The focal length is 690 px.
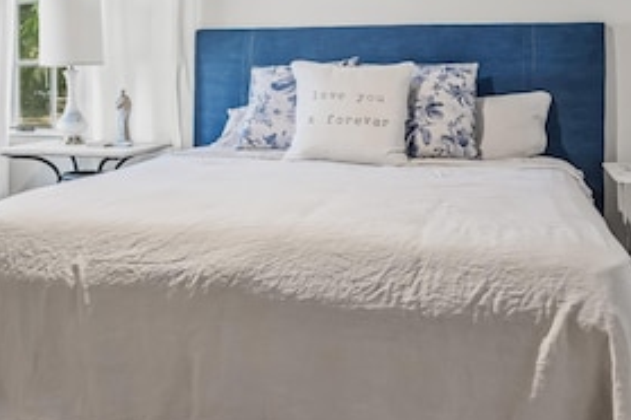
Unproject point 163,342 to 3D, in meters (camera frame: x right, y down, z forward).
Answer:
(-0.39, 0.33, 1.83)

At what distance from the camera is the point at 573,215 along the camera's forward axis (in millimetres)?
1922

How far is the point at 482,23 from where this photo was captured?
11.0 feet

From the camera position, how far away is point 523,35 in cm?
325

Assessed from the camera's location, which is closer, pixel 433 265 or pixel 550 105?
pixel 433 265

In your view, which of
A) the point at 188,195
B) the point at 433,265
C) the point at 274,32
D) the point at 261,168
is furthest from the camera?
the point at 274,32

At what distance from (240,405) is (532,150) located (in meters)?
1.91

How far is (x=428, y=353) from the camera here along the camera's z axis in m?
1.64

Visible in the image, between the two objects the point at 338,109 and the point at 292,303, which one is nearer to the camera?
the point at 292,303

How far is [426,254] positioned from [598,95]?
2.00 m

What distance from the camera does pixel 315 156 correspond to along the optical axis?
9.73ft

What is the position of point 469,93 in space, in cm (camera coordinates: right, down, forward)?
(70, -54, 311)

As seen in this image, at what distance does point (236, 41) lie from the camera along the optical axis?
3662 millimetres

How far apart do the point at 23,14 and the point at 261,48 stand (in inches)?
63.4

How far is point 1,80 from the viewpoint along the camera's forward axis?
4062 millimetres

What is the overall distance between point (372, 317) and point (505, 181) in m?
1.06

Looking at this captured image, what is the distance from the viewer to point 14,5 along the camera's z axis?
159 inches

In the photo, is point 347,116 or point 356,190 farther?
point 347,116

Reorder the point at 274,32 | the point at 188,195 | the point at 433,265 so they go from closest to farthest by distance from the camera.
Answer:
the point at 433,265 < the point at 188,195 < the point at 274,32

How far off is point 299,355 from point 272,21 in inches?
93.3

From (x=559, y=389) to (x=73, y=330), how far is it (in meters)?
1.23

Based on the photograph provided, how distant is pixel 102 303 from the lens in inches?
73.3

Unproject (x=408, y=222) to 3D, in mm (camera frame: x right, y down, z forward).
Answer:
(245, 26, 1839)
